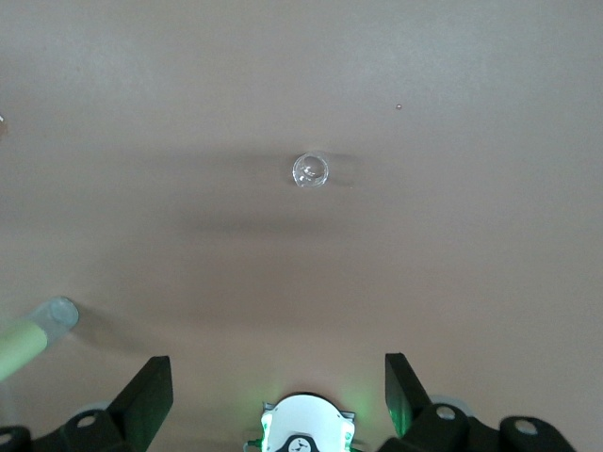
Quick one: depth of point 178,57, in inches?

21.7

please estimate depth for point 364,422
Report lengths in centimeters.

74.3

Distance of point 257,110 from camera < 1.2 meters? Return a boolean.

true

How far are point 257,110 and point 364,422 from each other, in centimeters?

63.9

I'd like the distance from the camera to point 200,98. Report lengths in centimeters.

56.7

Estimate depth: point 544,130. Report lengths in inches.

20.5

